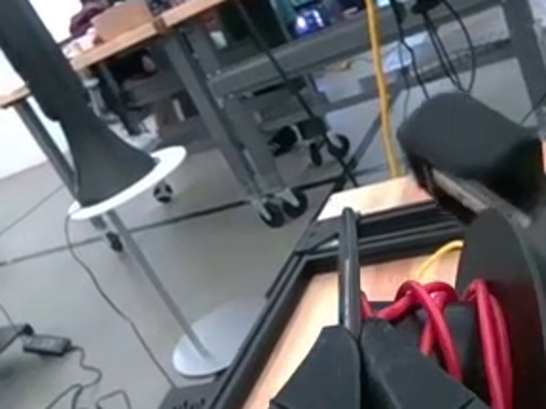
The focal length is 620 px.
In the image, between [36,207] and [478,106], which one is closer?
[478,106]

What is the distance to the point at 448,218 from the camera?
590 mm

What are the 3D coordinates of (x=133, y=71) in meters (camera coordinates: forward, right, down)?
(3.432, -0.755, -0.722)

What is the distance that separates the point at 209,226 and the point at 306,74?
101.4 cm

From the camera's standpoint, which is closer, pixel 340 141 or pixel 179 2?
pixel 179 2

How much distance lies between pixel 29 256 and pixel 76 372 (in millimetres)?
1847

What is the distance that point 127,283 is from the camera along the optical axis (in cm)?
292.0

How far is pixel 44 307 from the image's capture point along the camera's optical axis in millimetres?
3123

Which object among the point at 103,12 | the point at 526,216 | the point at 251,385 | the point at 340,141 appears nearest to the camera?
the point at 526,216

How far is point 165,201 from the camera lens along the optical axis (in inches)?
147.02

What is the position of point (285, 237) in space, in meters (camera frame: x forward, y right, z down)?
(2.582, 0.054, 0.142)

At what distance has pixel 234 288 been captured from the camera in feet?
7.810

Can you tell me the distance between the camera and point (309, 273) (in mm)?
632

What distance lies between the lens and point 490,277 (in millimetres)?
169

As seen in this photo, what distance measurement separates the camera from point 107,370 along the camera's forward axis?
2.260 m

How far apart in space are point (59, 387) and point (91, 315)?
495mm

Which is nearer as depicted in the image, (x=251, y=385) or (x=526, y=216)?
(x=526, y=216)

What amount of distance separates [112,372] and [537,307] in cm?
226.0

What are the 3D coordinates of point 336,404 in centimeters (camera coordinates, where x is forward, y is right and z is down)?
(7.1, 0.7, 2.4)

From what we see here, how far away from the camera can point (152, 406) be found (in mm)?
1928

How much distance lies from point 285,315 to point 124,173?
4.353 ft

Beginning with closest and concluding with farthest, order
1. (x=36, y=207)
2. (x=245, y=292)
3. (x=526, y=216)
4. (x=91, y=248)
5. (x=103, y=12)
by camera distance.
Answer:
(x=526, y=216)
(x=245, y=292)
(x=103, y=12)
(x=91, y=248)
(x=36, y=207)

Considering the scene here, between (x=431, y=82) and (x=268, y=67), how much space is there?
0.627 m
